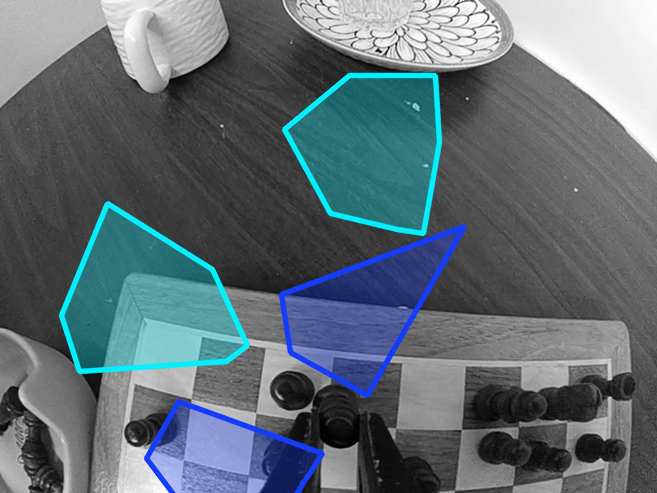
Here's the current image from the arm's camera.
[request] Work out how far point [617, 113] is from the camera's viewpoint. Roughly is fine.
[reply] From where the picture was taken, point [617, 113] is about 261 mm away.
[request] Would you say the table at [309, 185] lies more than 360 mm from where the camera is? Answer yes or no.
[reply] No.
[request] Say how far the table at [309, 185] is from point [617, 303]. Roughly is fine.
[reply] The 3D distance between the table at [309, 185] and point [617, 303] comes to 227 mm.
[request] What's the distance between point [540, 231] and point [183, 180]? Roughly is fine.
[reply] The estimated distance from point [183, 180] to point [540, 231] is 238 mm.
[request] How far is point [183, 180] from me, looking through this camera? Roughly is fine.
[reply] The z-distance from the camera to point [183, 180] is 212 mm.
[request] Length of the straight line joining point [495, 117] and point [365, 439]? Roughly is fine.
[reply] Point [495, 117] and point [365, 439] are 252 mm apart.
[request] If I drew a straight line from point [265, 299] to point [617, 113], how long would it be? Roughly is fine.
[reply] The segment joining point [265, 299] and point [617, 113] has a length of 379 mm.
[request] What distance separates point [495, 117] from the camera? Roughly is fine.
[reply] The range from the camera to point [495, 117] is 243 mm.
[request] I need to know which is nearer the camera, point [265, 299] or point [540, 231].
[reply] Point [265, 299] and point [540, 231] differ in depth, and the closer of them is point [265, 299].
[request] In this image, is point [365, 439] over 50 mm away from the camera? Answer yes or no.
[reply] Yes.
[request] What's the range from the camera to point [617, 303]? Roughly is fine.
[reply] Point [617, 303] is at a depth of 184 mm.
